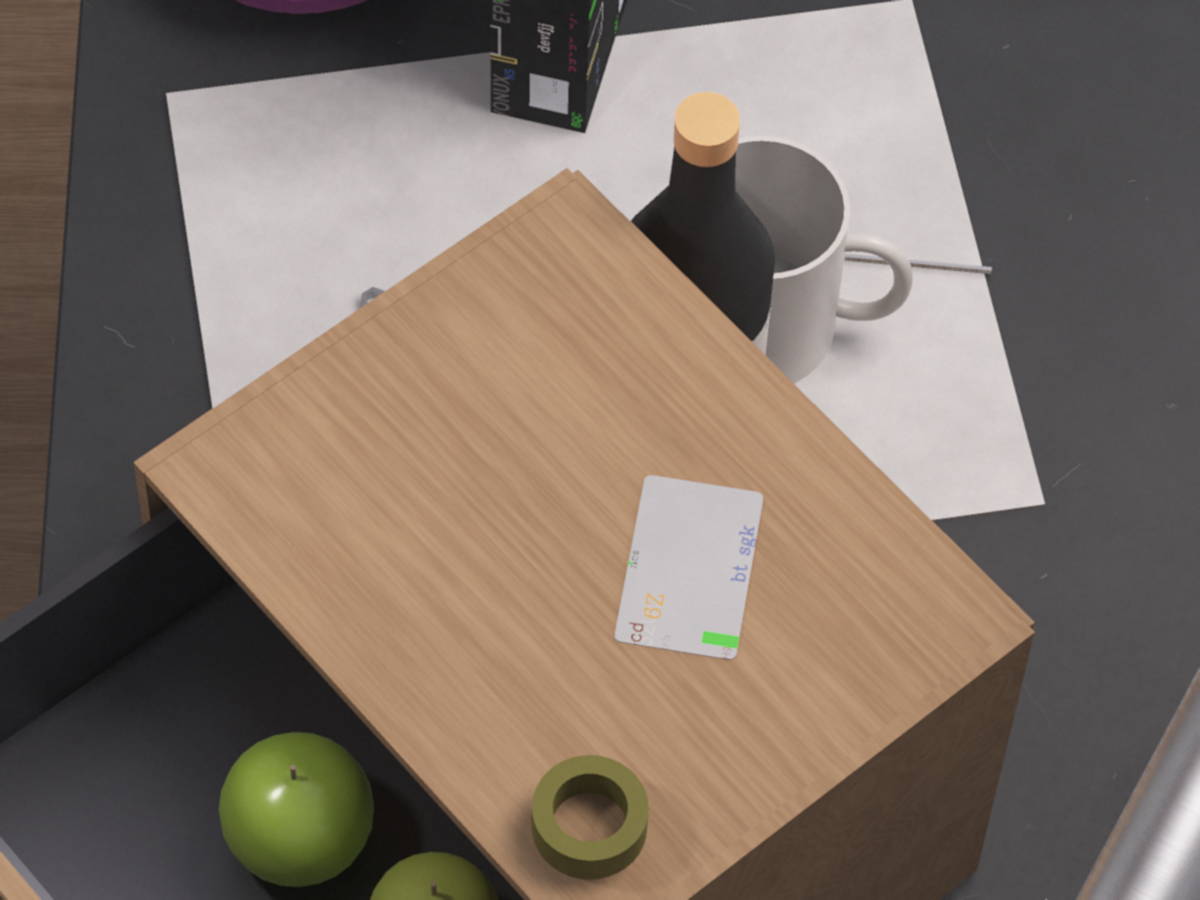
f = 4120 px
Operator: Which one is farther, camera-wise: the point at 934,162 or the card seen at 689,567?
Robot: The point at 934,162
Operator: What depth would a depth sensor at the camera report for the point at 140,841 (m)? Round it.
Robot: 1.9 m
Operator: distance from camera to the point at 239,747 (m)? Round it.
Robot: 1.9 m
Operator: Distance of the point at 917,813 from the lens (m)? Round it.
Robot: 1.9 m
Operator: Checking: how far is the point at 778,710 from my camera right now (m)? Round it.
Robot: 1.8 m
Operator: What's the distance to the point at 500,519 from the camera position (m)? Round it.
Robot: 1.8 m
